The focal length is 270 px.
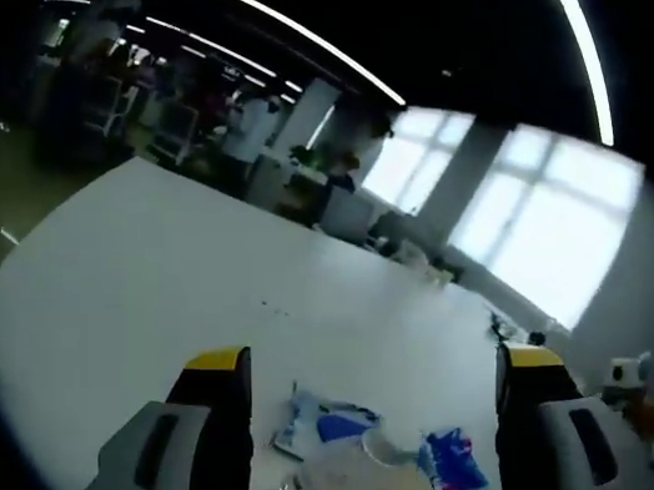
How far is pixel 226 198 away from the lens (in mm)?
875

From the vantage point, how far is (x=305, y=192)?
3538 mm

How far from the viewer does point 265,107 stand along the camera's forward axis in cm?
232.9

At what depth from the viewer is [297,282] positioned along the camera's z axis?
624 millimetres

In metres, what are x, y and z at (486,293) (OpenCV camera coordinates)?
(1.573, 0.506, 2.279)

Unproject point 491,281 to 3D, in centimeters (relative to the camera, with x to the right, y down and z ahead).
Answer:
(162.4, 38.0, 227.0)

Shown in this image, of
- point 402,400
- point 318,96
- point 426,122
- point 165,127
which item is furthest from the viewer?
point 318,96

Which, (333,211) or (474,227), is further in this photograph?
(474,227)

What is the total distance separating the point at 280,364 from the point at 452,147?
3621 mm

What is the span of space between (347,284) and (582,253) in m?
2.279

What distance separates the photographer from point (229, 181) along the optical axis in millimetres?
2622

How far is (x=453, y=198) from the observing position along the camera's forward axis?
2938 mm

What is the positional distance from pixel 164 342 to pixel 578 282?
104.38 inches

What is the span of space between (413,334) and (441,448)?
0.385 meters

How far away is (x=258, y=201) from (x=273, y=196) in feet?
0.637

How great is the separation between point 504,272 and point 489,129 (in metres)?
1.886

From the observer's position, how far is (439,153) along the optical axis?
3316 millimetres

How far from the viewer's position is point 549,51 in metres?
1.261

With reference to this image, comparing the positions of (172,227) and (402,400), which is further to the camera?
(172,227)

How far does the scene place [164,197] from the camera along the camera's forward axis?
60.9cm

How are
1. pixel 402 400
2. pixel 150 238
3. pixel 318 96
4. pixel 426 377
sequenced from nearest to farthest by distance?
pixel 402 400
pixel 150 238
pixel 426 377
pixel 318 96

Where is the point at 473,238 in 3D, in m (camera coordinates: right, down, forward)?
(1.589, -0.061, 2.576)

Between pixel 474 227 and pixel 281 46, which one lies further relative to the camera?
pixel 281 46
